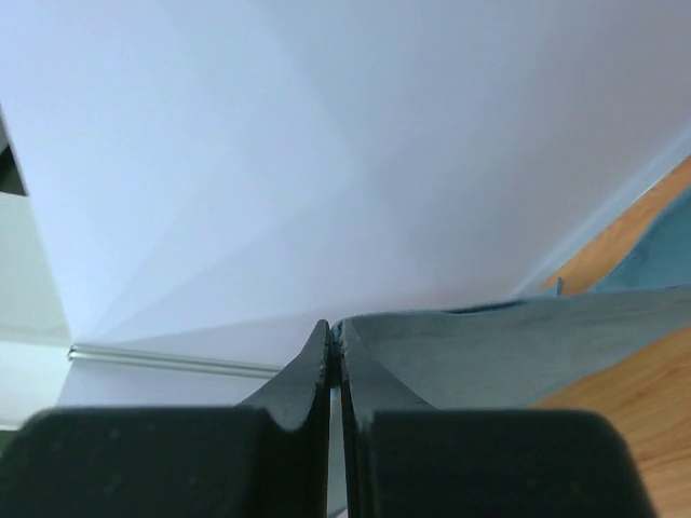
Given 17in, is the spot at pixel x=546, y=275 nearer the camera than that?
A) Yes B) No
B
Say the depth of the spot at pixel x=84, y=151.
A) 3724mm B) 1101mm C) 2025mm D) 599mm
D
